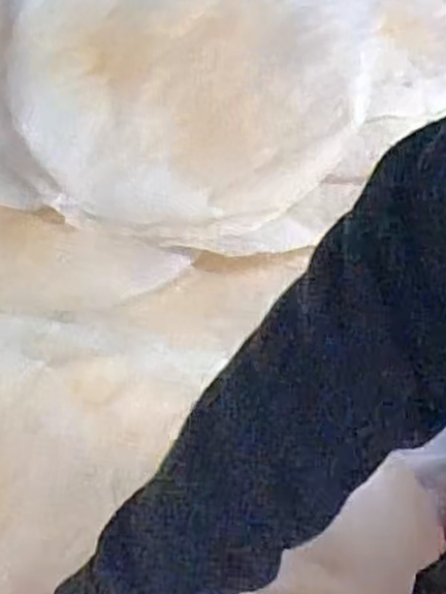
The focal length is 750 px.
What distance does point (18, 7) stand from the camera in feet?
2.657

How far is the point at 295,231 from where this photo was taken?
2.225 feet

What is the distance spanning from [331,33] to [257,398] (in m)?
0.567

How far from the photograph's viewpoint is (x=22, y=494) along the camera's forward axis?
50.2 centimetres

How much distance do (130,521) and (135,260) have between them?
0.335m

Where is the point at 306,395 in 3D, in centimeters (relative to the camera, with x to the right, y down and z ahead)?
(3.7, 4.4, 33.9)

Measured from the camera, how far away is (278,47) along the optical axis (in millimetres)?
789

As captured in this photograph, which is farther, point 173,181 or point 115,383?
point 173,181

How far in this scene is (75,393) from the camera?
0.547 m

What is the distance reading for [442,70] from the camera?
0.794 metres

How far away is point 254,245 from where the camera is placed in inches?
26.37

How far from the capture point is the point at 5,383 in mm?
538

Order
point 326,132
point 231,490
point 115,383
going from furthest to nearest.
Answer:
point 326,132, point 115,383, point 231,490

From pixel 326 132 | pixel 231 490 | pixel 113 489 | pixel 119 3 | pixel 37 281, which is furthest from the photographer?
pixel 119 3

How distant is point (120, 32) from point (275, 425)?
54.6 cm

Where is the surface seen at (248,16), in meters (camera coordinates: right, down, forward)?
(0.028, -0.307, 0.816)

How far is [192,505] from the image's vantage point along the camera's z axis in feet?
1.156

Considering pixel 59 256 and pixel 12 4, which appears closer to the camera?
pixel 59 256

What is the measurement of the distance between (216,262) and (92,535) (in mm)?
265

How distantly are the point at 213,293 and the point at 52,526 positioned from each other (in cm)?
24.4

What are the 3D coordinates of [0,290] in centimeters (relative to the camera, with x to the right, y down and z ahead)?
(-18.4, -0.5, 63.2)

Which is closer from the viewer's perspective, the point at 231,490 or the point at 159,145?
the point at 231,490

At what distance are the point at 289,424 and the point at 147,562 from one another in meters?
0.093
